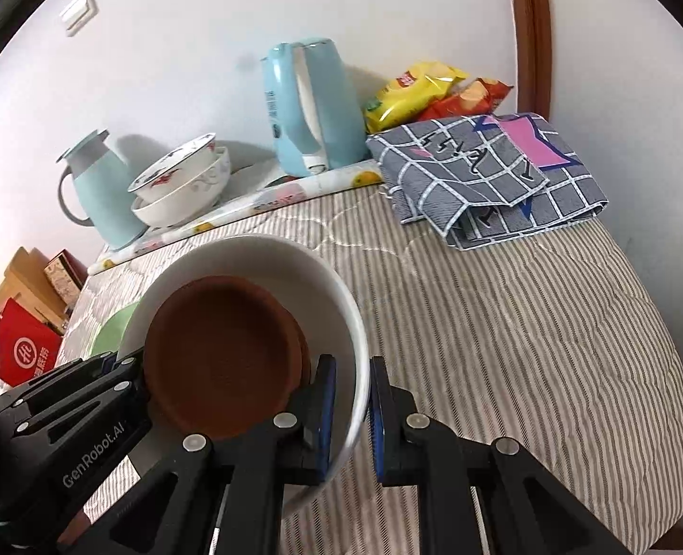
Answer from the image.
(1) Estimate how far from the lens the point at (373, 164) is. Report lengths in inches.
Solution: 14.5 inches.
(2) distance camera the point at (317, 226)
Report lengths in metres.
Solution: 0.359 metres.
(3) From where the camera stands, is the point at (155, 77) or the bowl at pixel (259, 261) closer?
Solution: The bowl at pixel (259, 261).
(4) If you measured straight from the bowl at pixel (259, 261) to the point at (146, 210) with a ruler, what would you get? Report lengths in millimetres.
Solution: 368 millimetres.
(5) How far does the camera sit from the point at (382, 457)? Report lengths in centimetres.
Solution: 6.7 centimetres.
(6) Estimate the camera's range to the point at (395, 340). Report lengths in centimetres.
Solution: 24.1 centimetres.
